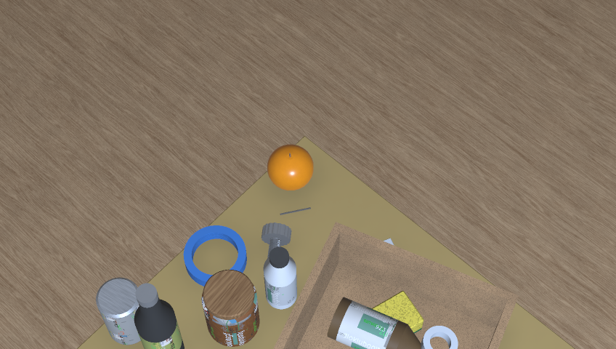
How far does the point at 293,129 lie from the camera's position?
2.70 m

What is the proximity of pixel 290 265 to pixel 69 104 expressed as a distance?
1267 millimetres

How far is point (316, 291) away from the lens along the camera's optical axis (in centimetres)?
168.0

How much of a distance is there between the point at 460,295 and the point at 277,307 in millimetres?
292

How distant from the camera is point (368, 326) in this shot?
1.62 meters

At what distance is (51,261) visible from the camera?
252.6cm

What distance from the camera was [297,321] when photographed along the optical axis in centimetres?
161.9

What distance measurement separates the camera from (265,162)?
265.3cm

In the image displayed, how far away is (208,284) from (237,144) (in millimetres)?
1071

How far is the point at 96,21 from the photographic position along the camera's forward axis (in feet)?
9.39

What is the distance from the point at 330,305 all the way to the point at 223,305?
0.21 meters

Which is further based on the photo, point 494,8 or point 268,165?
point 494,8

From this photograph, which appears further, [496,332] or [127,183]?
[127,183]

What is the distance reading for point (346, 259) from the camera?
1.76m

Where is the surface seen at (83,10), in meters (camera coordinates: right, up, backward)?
(-0.594, 0.434, -2.879)

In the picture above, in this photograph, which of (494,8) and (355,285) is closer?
(355,285)

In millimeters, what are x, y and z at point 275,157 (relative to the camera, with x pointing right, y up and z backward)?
(-54, 28, -1810)
